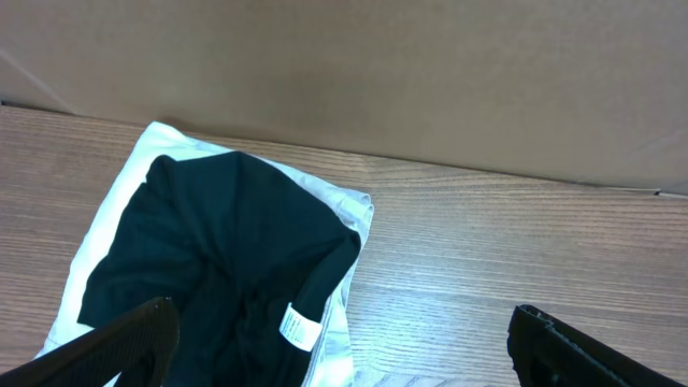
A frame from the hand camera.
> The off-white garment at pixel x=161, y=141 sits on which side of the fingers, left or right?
For the off-white garment at pixel x=161, y=141, it's left.
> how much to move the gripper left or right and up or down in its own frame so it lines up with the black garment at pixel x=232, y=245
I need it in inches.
You'd move 3.9 in to the left and 4.1 in down.
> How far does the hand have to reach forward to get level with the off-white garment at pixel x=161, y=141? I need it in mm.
292 mm forward.
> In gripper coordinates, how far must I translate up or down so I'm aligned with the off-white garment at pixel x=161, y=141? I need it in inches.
The gripper should go 1.7 in down.
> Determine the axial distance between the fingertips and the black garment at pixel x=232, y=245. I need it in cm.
Estimated 18.5 cm.
